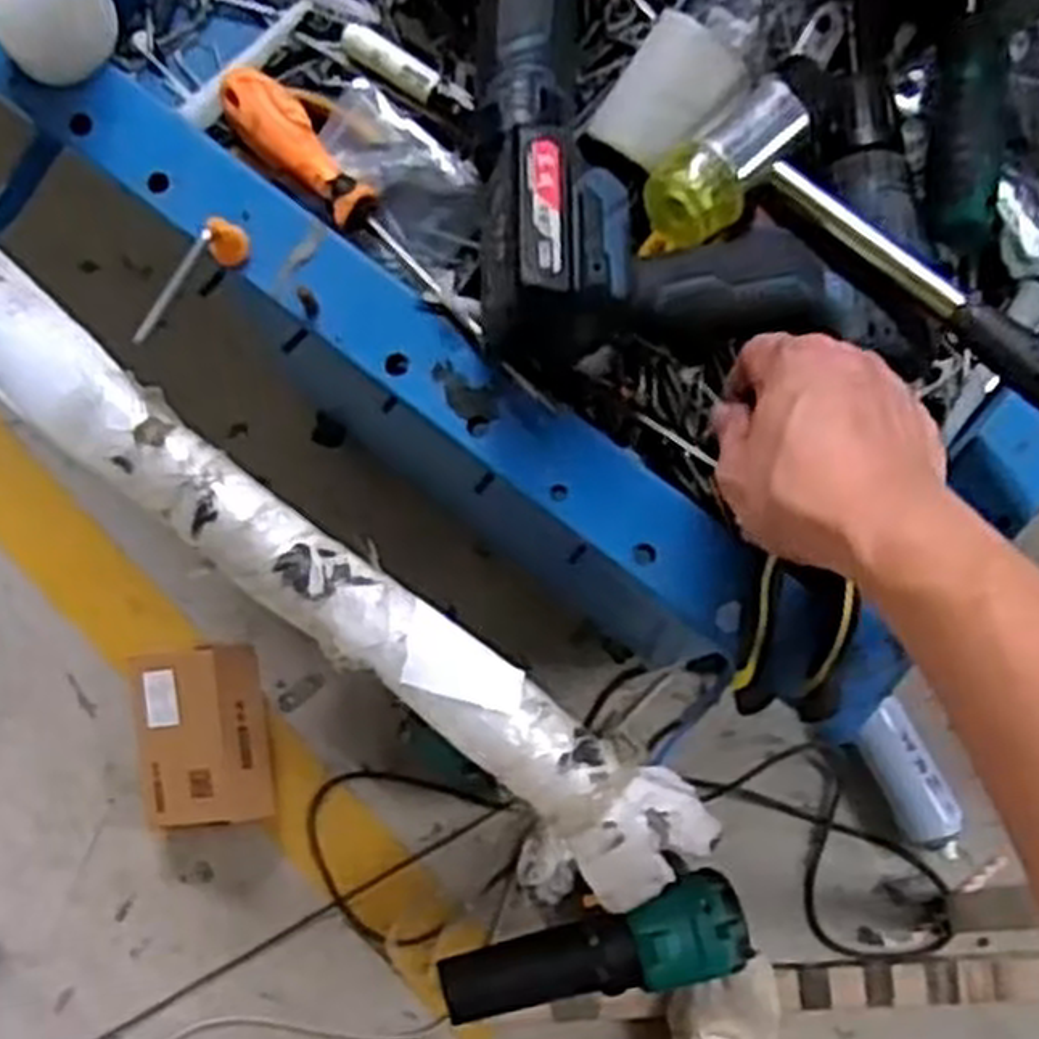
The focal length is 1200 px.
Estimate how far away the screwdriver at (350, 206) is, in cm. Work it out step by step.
Edge pixels: (225, 73), (483, 331)
Actual span across the view ~ 18.5 cm
Span in the image = sqrt((483 - 225)**2 + (331 - 73)**2) = 365 px
Depth = focal length * actual span / span in the image = 1200 * 18.5 / 365 = 60.8 cm
